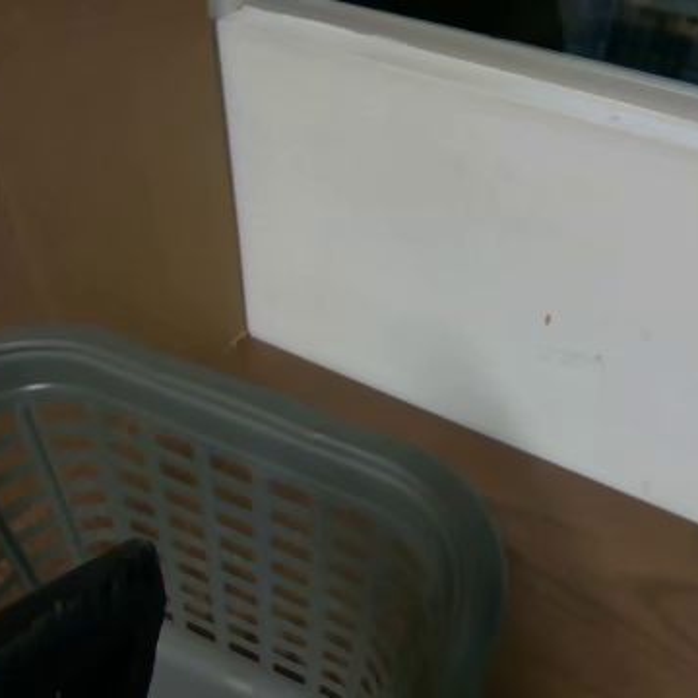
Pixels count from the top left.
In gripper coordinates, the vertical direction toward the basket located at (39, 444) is down.
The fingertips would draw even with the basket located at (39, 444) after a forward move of 21cm.
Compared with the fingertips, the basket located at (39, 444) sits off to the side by 22cm to the left.
